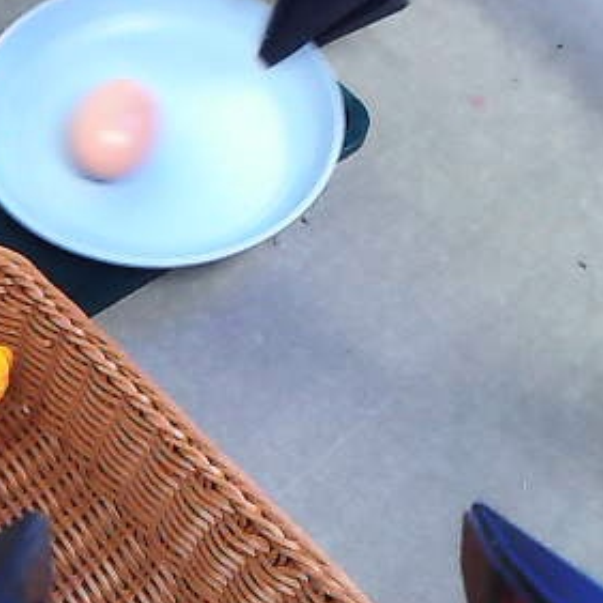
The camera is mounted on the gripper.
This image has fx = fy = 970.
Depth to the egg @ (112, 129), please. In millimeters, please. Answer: Somewhere near 553 mm.
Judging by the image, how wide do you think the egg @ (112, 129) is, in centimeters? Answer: Something like 5.0 cm.
